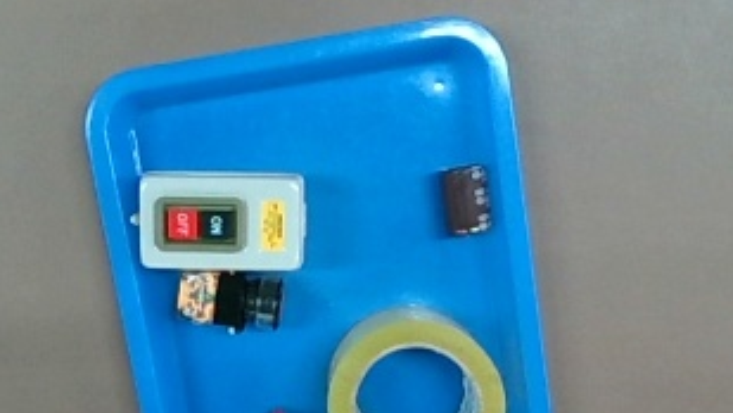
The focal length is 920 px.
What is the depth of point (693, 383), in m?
0.631
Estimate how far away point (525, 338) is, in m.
0.597
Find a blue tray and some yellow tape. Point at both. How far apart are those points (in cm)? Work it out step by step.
Blue tray: at (326, 65), depth ≈ 57.8 cm
Yellow tape: at (421, 404), depth ≈ 63.4 cm
Gap across the image ≈ 22.9 cm
Depth gap = 63.4 - 57.8 = 5.6 cm
Distance = sqrt(gap across the image^2 + depth gap^2) = sqrt(22.9^2 + 5.6^2) = 23.6 cm
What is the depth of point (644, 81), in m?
0.593
